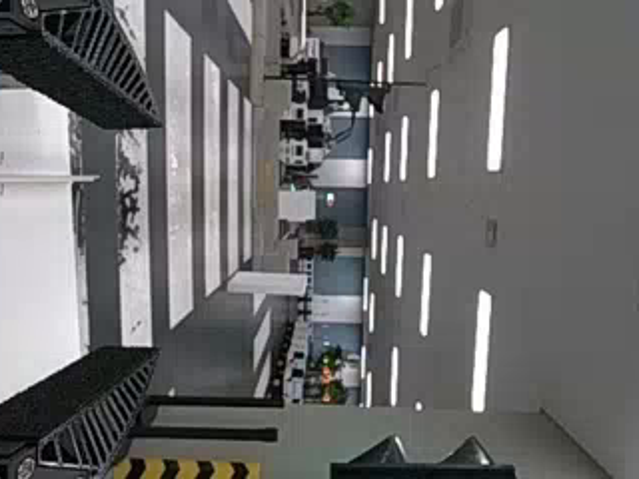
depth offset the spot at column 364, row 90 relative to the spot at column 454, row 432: 353cm.
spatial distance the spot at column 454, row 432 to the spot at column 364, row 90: 491cm.
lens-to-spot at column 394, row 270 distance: 934cm.
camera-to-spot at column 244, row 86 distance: 568cm.
